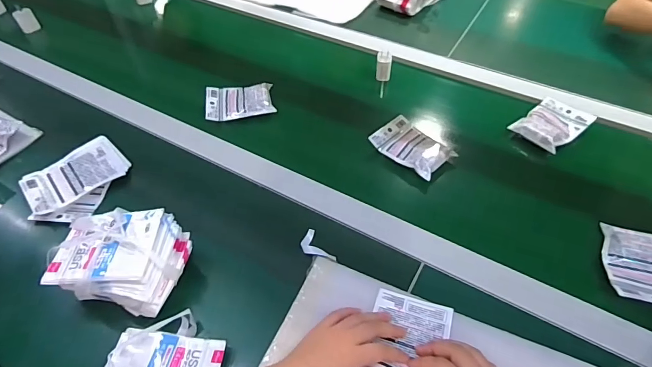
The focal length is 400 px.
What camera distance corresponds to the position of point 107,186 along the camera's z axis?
67.3 cm

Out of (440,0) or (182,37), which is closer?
(440,0)

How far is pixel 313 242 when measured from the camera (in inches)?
23.49

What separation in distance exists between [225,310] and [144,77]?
143.4 centimetres

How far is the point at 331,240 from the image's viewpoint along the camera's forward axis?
0.599 meters

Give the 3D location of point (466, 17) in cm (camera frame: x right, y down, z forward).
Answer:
(36.0, -42.5, 101.6)

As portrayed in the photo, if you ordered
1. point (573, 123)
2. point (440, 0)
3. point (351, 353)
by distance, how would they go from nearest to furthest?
point (351, 353), point (573, 123), point (440, 0)

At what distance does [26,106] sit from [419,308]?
93.9 cm

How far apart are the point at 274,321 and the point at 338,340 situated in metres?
0.115

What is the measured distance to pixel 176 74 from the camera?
65.77 inches

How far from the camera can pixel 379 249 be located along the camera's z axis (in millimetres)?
588

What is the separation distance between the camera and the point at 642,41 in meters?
0.892

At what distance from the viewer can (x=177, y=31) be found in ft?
5.200

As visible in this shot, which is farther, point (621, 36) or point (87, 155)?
point (621, 36)

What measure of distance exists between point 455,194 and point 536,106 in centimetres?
23.0

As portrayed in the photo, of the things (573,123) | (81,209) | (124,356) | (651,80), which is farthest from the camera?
(651,80)

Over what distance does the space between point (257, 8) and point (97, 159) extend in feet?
1.927

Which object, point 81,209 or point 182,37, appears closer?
point 81,209

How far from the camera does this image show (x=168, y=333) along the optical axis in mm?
508

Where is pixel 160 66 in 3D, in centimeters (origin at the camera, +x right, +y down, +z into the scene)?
(-68.5, -48.4, 165.4)

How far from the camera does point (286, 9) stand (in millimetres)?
1029

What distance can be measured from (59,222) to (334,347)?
1.597 ft

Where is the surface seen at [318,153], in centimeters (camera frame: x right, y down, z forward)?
(-1.6, -6.6, 89.1)
